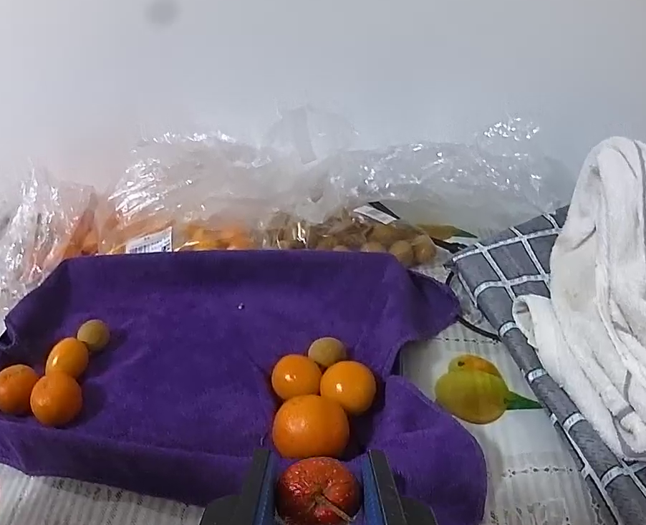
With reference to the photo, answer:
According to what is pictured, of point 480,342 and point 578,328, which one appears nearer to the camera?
point 578,328

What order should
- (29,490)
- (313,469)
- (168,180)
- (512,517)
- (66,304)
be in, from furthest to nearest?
1. (168,180)
2. (66,304)
3. (29,490)
4. (512,517)
5. (313,469)

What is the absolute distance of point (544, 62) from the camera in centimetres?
39.4

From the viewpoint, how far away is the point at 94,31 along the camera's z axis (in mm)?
410

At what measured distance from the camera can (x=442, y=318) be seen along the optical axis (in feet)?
1.115

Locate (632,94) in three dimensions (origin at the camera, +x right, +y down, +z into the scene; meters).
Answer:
(0.348, -0.213, 0.390)

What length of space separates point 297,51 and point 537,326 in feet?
1.132

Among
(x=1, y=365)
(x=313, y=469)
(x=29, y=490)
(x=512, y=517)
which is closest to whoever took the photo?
(x=313, y=469)

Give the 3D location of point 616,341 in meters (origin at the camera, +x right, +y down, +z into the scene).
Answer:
(0.180, 0.039, 0.225)

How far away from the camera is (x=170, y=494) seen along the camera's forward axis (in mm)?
211

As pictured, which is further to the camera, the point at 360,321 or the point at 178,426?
the point at 360,321

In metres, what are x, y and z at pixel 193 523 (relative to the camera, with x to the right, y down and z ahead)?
(-0.073, 0.140, 0.203)

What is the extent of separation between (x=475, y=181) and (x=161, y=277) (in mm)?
285

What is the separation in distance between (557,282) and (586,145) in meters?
0.239

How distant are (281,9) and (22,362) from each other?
16.13 inches

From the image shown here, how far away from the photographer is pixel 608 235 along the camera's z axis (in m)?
0.253

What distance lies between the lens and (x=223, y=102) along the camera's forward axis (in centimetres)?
45.2

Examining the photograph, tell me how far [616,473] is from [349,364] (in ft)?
0.562

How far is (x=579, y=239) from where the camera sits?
0.329 meters

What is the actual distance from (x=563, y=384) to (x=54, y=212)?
0.508 meters

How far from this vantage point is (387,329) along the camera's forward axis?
0.949 feet

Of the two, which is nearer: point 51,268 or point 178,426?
point 178,426

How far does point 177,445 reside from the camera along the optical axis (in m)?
0.246
